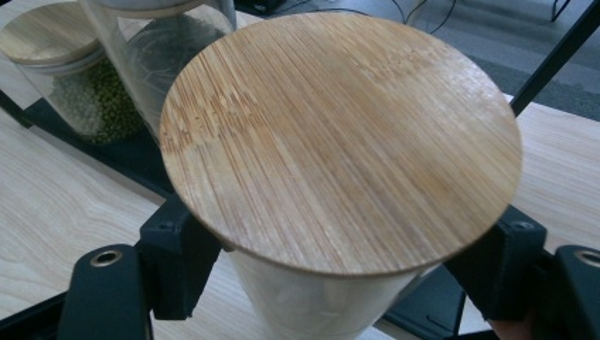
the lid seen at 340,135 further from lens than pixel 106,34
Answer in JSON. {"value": false}
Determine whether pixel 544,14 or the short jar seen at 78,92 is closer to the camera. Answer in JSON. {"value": "short jar seen at 78,92"}
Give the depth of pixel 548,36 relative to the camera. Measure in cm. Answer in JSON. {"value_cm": 147.8}
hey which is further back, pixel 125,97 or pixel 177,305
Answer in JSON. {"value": "pixel 125,97"}
